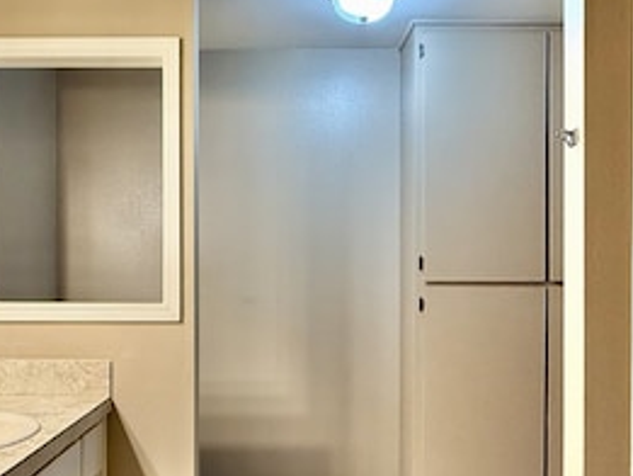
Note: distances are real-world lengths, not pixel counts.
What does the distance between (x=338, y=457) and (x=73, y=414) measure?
5.85ft

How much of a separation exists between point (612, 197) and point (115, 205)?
2.18 meters

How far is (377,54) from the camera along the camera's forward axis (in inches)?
140

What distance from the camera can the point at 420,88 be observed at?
10.4 ft

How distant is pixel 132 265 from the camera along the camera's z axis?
301 cm

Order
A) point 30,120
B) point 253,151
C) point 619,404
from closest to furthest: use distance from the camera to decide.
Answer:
point 619,404, point 30,120, point 253,151

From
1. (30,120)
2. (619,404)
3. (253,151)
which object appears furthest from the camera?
(253,151)

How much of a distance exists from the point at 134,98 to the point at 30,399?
5.18 ft

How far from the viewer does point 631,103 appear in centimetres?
187

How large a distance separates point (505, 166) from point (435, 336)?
0.89 m

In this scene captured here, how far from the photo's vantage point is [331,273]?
3450 millimetres

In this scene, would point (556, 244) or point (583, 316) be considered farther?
point (556, 244)

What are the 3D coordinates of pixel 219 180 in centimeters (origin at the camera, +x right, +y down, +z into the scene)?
(-54, -30, 344)

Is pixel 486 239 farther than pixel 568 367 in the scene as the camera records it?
Yes

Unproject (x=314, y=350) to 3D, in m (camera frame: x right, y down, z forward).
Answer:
(-0.02, 0.62, 3.40)

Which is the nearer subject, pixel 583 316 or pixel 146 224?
pixel 583 316

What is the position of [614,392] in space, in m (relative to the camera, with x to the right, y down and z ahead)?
(0.83, 0.44, 1.82)

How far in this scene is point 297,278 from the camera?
11.3ft

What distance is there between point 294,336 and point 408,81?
146cm

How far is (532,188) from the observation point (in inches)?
125

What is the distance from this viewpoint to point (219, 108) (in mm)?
3457

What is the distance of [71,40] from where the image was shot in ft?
7.56

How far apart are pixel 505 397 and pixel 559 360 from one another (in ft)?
1.03
